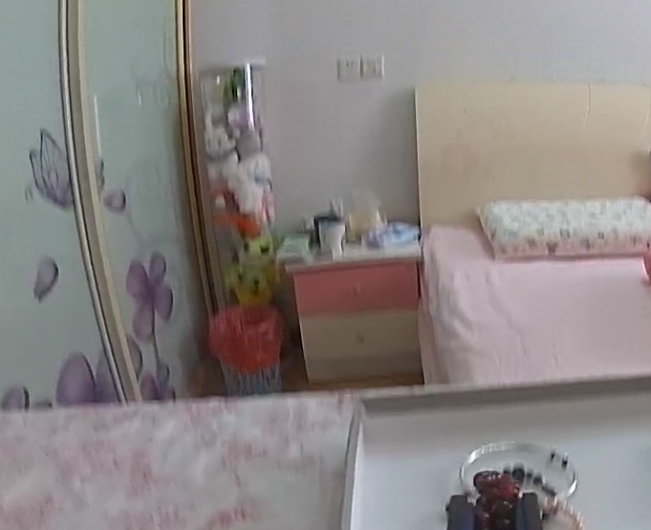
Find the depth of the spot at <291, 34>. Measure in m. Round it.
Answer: 2.19 metres
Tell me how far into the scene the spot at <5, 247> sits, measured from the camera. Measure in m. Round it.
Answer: 1.17 metres
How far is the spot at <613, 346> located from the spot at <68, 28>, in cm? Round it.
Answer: 158 centimetres
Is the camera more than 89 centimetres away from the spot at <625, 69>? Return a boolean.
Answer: True
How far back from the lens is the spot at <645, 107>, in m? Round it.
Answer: 2.02 metres
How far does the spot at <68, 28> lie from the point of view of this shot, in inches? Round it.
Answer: 54 inches
